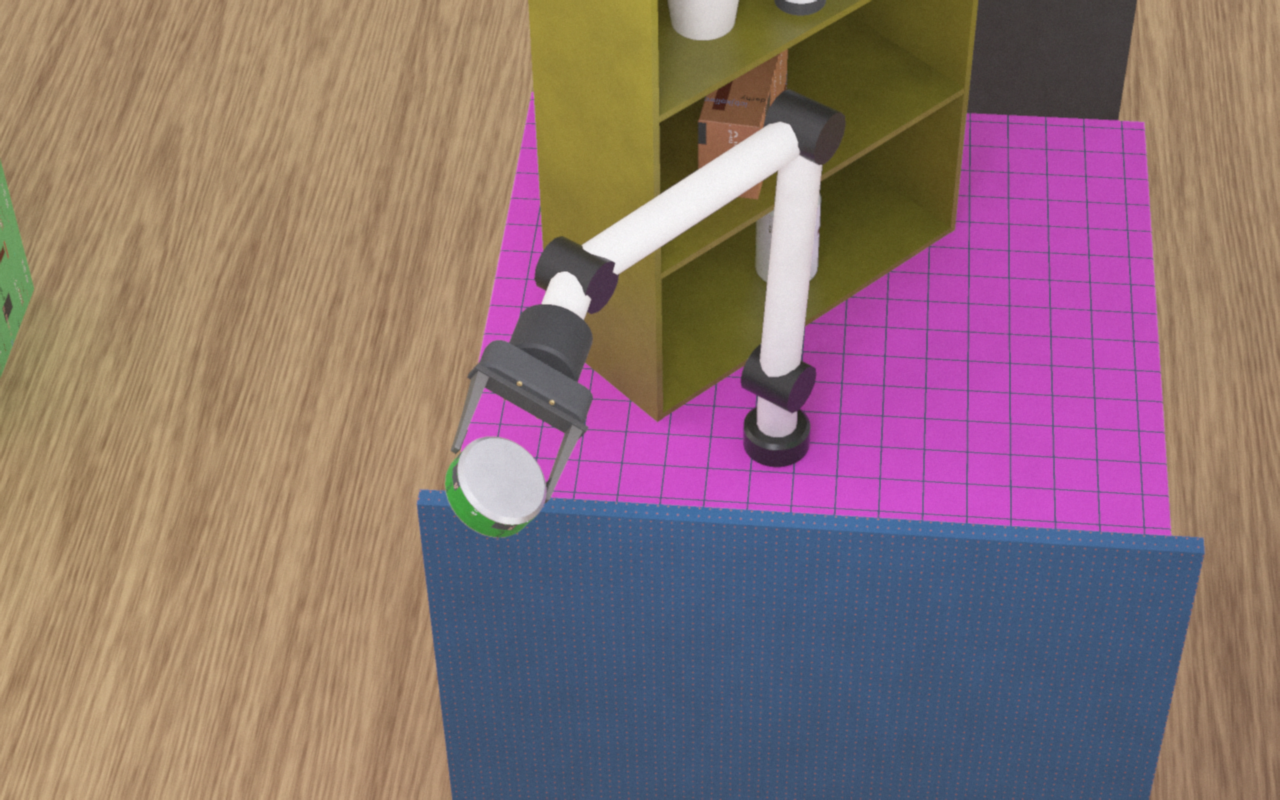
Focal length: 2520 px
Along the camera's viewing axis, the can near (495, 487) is 2.17 meters out.
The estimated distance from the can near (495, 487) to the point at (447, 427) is 1.75 meters.
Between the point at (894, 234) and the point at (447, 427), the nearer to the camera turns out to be the point at (894, 234).
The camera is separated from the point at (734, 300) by 2.83 meters.
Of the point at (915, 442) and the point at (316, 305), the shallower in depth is the point at (915, 442).
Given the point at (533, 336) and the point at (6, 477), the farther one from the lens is the point at (6, 477).
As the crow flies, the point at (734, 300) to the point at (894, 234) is 0.22 meters.
